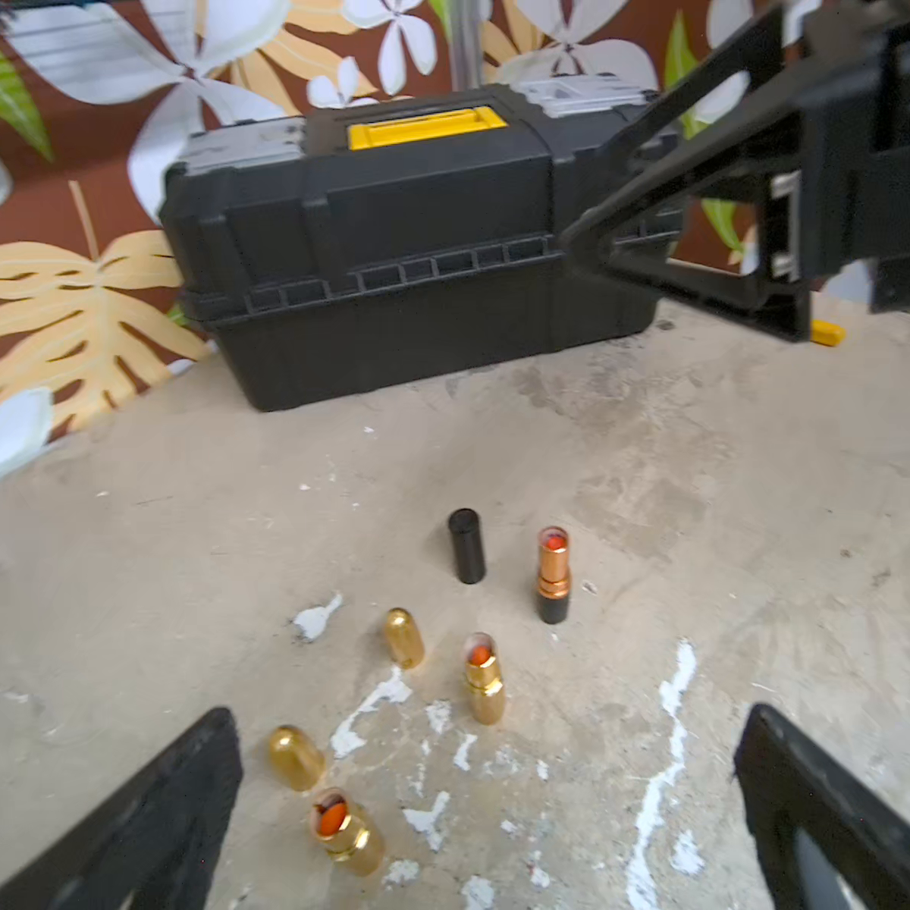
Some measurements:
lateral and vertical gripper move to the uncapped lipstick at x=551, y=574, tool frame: 30 millimetres to the right / 94 millimetres down
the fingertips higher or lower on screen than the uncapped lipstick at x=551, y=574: lower
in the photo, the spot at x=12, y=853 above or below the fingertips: below
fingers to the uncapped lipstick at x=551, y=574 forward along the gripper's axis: 154 millimetres
